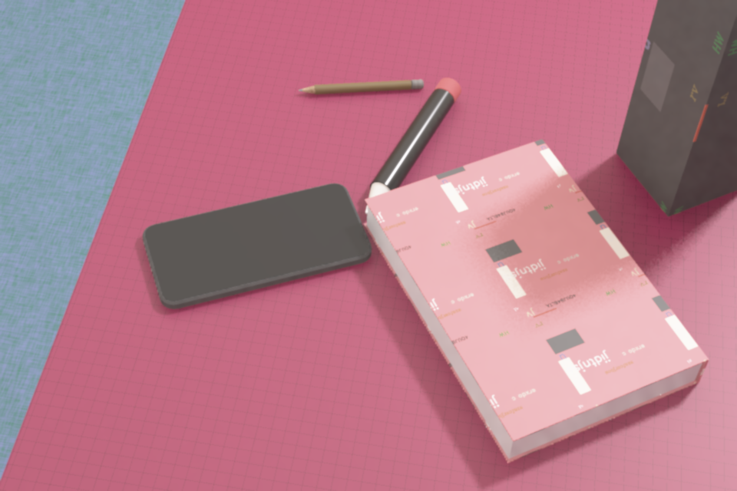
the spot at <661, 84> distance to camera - 87.4 centimetres.
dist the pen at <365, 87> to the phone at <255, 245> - 17.8 centimetres.
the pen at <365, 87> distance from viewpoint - 98.9 centimetres.
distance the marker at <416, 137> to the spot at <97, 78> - 113.8 centimetres.
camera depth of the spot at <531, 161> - 91.6 centimetres.
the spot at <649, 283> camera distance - 85.1 centimetres.
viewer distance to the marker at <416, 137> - 94.0 centimetres.
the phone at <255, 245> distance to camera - 88.5 centimetres.
